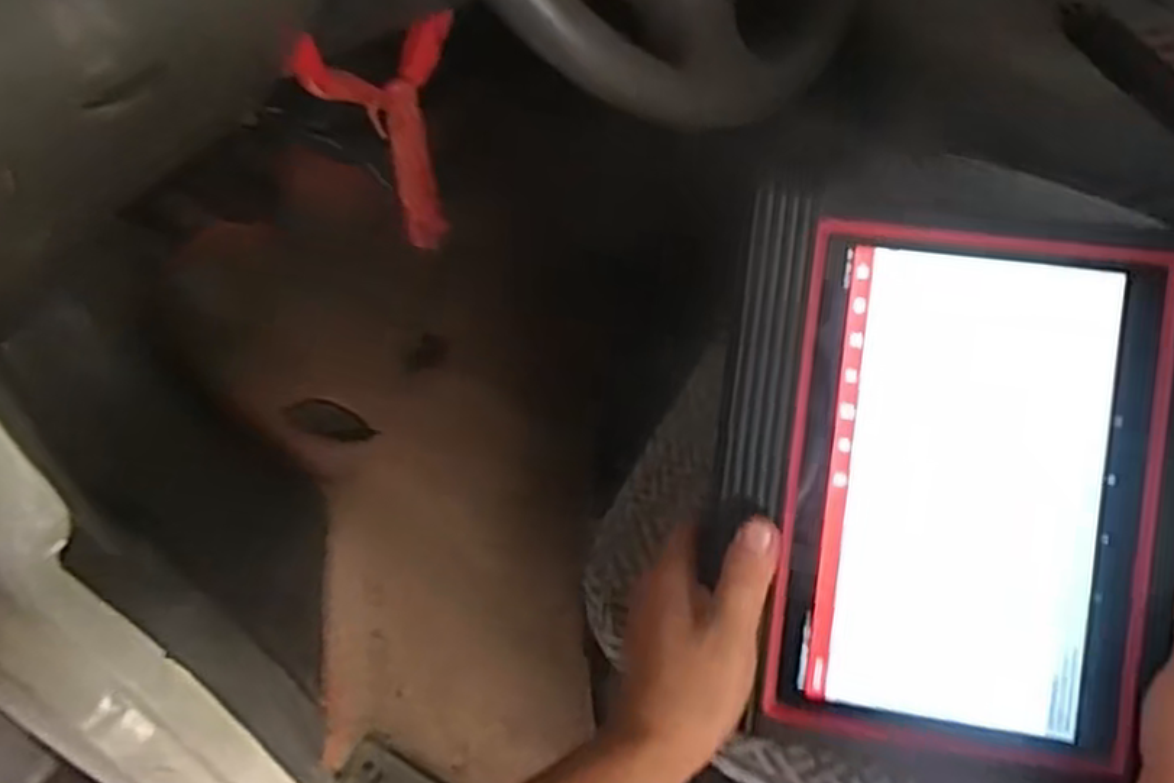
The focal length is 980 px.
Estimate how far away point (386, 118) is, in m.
0.767
